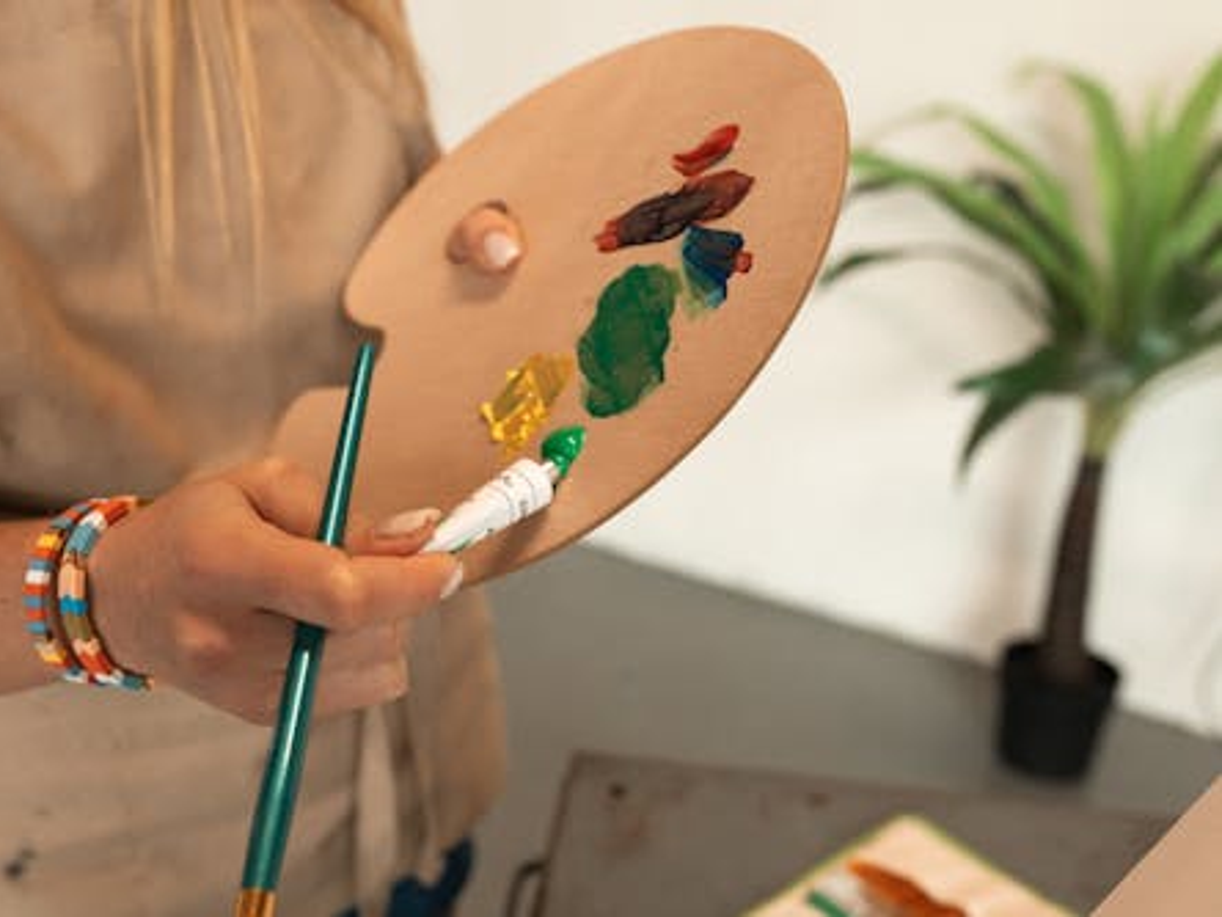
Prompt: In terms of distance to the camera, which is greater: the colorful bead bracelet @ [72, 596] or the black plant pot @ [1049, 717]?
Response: the black plant pot

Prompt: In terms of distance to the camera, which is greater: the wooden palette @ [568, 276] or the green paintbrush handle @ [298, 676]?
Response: the wooden palette

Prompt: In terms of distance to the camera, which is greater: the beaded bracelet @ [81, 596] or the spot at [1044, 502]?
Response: the spot at [1044, 502]

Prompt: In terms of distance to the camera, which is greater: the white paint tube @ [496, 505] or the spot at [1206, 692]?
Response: the spot at [1206, 692]

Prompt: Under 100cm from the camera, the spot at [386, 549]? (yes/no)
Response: yes

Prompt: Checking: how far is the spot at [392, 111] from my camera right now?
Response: approximately 1.038m

